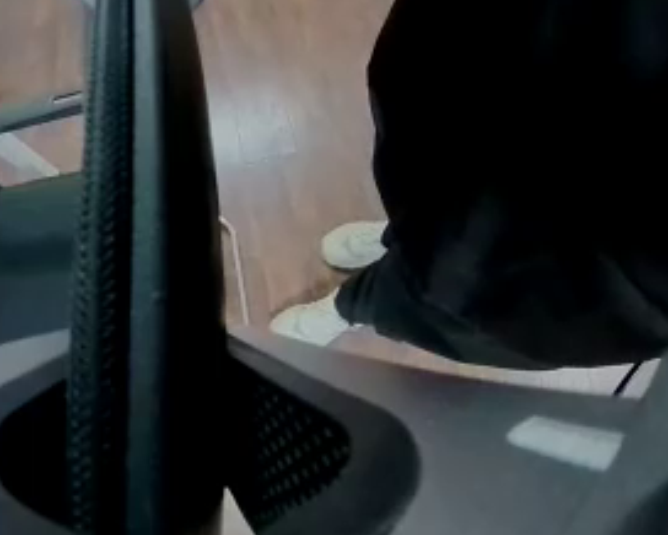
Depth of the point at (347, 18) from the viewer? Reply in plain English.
Its depth is about 1.199 m.
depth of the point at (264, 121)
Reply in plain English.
1.099 m.
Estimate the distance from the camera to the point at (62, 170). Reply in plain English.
Somewhere near 0.996 m.
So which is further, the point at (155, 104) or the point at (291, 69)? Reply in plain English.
The point at (291, 69) sits farther back.
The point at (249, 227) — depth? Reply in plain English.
Approximately 1.054 m.
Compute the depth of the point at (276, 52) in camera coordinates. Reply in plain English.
1.138 m from the camera.
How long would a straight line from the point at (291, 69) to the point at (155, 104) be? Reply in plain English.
Close to 1.235 m.
